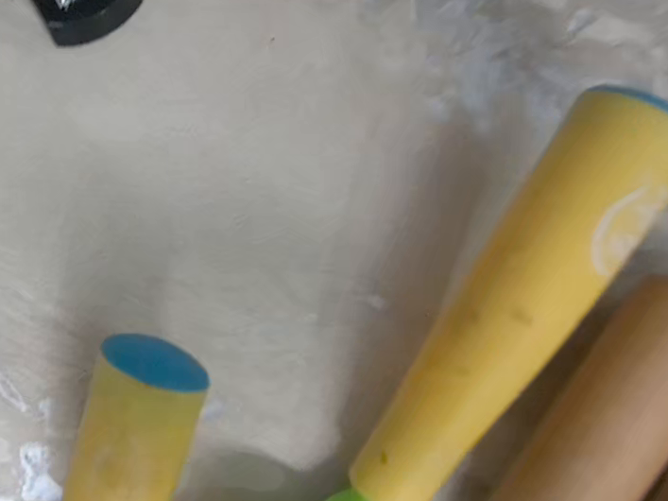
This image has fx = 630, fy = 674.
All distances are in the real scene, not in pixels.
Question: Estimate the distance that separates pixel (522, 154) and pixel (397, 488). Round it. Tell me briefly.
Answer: I get 9 cm.

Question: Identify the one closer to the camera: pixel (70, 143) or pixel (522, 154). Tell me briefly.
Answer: That's pixel (70, 143).

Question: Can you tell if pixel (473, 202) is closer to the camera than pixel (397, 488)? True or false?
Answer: false

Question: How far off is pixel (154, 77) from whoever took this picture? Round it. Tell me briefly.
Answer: Roughly 17 cm.

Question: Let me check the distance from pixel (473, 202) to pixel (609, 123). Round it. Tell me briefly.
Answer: Around 4 cm, point to point.

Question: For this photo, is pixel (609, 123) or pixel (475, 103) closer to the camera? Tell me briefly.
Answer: That would be pixel (609, 123).

